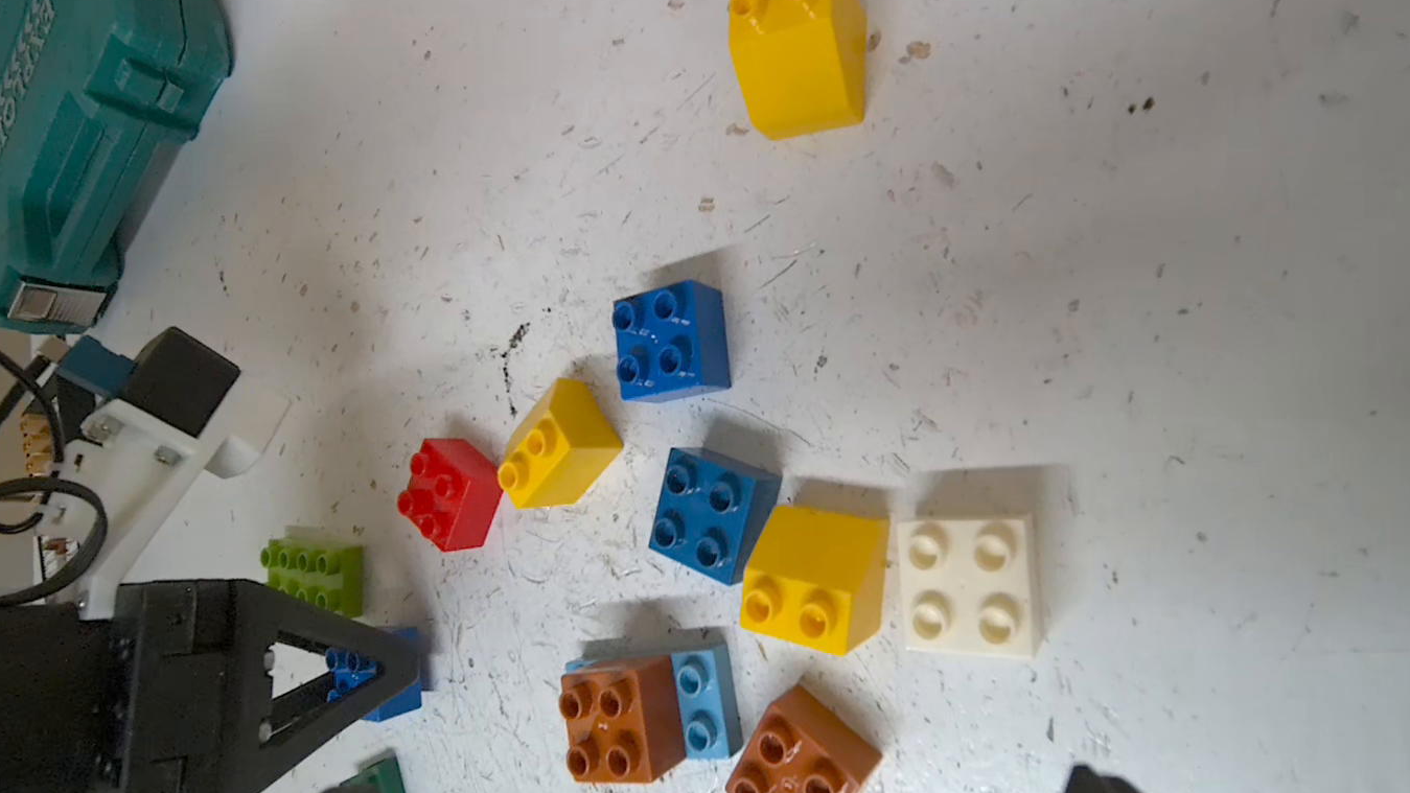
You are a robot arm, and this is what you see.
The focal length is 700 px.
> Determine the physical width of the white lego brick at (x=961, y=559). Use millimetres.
approx. 32 mm
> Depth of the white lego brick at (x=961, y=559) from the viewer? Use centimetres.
approx. 17.7 cm
